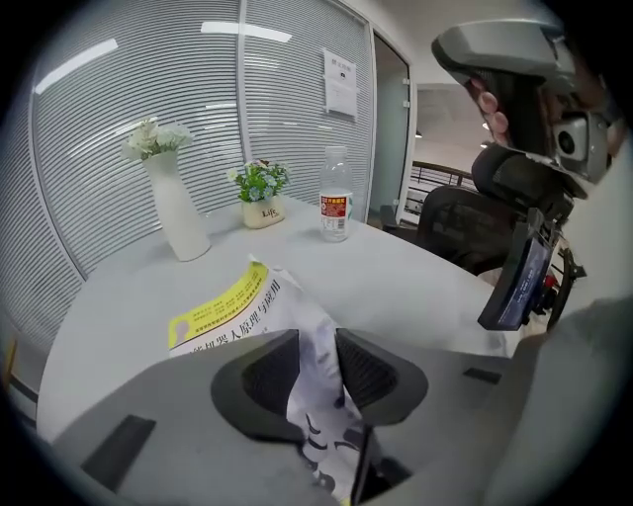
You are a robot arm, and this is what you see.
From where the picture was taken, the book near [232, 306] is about 17.5 cm away.
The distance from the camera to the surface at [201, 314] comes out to 16.2 cm.
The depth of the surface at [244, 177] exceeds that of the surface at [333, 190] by 6.9 cm.
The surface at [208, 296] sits 20.4 cm from the camera.
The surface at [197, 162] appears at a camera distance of 53.1 cm.
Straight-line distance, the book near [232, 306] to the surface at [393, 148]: 233.5 cm.
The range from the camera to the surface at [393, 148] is 161.7 cm.
